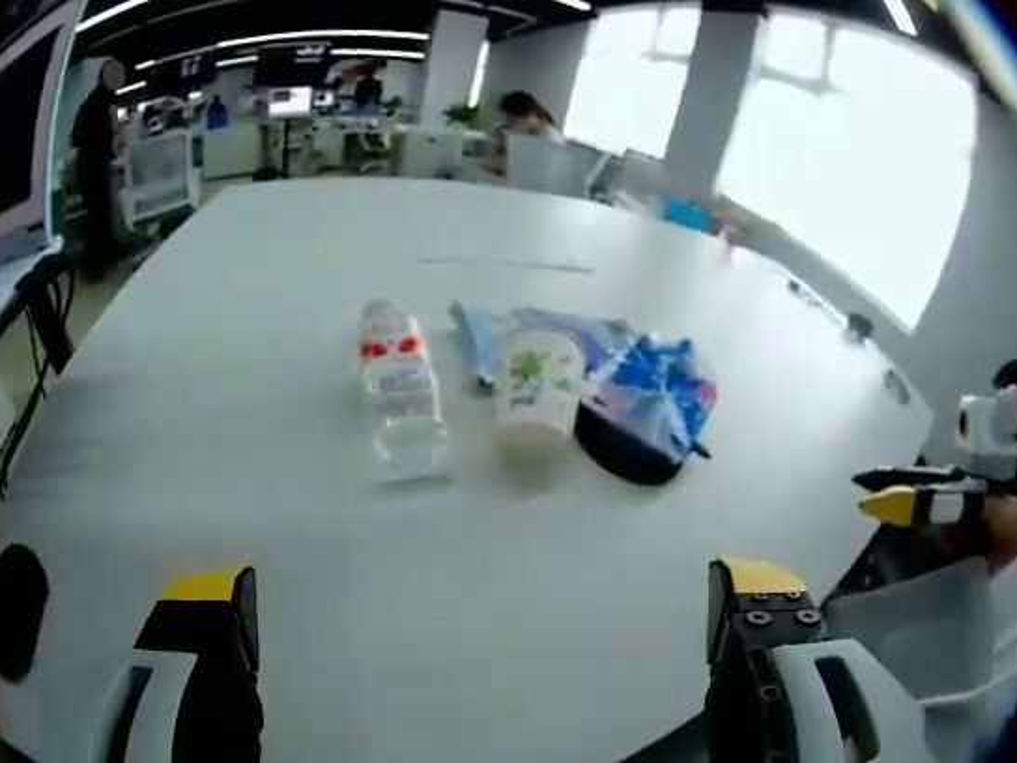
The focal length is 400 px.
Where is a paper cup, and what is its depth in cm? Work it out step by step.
Pixel: (537, 388)
Opposite edges: (496, 387), (578, 397)
Size in the image = √((578 - 496)² + (397 - 387)²) = 83 px
Physical size ≈ 5.6 cm
Distance from the camera = focal length · physical size / size in the image = 400 · 5.6 / 83 = 27.0 cm
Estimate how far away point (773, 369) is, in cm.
50.3
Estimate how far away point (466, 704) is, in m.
0.157
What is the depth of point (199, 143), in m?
3.037
